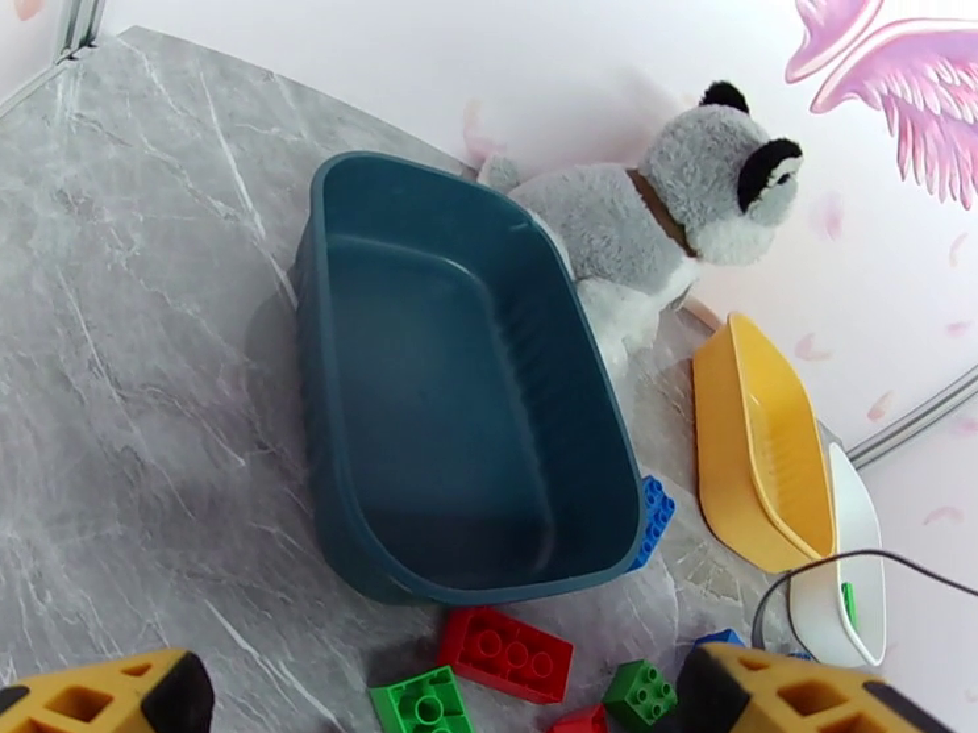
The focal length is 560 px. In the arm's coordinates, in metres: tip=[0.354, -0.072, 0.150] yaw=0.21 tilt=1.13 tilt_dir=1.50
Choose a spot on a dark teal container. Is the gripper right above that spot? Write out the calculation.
Dark teal container: at (475, 477)
Where the gripper would land: (273, 697)
Gap right in the picture ~ 0.096 m
Gap up in the picture ~ 0.125 m
Picture right, in the arm's axes = (cos(yaw), sin(yaw)) = (cos(0.21), sin(0.21)) = (0.978, 0.208)
Picture up, in the arm's axes = (-sin(yaw), cos(yaw)) = (-0.208, 0.978)
Move = gap right * picture right + gap up * picture up = 0.096 * (0.978, 0.208) + 0.125 * (-0.208, 0.978) = (0.068, 0.142) m
Goal = tip + move = (0.354, -0.072) + (0.068, 0.142) = (0.422, 0.070) m
Length of the move = sqrt(0.068**2 + 0.142**2) = 0.157 m
Lined up (within 0.02 m)? 0.157 >= 0.02, so no
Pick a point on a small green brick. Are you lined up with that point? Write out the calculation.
Small green brick: at (640, 695)
Where the gripper would land: (273, 697)
Gap right in the picture ~ 0.196 m
Gap up in the picture ~ 0.003 m
Picture right, in the arm's axes = (cos(yaw), sin(yaw)) = (cos(0.21), sin(0.21)) = (0.978, 0.208)
Picture up, in the arm's axes = (-sin(yaw), cos(yaw)) = (-0.208, 0.978)
Move = gap right * picture right + gap up * picture up = 0.196 * (0.978, 0.208) + 0.003 * (-0.208, 0.978) = (0.191, 0.044) m
Goal = tip + move = (0.354, -0.072) + (0.191, 0.044) = (0.545, -0.028) m
Length of the move = sqrt(0.191**2 + 0.044**2) = 0.196 m
Lined up (within 0.02 m)? 0.196 >= 0.02, so no
